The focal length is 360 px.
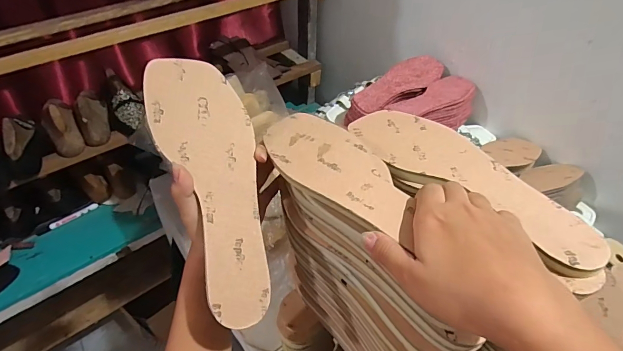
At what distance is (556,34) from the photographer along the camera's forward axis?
71.4cm

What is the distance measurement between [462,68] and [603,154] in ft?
1.146

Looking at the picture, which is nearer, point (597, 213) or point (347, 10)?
point (597, 213)

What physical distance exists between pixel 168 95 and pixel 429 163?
0.247m

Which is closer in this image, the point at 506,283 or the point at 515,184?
the point at 506,283

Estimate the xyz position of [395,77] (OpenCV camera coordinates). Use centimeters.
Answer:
(19.7, -23.0, 85.6)

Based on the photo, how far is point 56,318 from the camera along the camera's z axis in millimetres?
1173

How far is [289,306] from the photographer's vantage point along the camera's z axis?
438 mm

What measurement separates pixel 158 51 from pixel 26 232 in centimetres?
61.1

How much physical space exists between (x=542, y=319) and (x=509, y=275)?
25 millimetres

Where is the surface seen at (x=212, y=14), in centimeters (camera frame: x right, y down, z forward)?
(-23.6, -38.4, 86.3)

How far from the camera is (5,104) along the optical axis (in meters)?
0.928

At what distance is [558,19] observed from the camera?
70.3 centimetres

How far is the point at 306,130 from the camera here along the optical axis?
0.361 m

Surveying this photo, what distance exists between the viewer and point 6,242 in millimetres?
908

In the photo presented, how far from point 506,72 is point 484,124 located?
0.124m

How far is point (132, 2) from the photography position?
93.2 centimetres

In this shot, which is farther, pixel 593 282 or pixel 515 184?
pixel 515 184

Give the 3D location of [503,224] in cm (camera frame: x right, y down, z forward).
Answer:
(12.4, 3.2, 23.5)

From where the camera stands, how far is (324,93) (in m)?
1.295

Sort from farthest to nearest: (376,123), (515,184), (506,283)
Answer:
1. (376,123)
2. (515,184)
3. (506,283)

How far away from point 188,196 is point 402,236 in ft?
0.571

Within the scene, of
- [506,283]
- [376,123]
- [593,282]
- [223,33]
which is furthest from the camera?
[223,33]
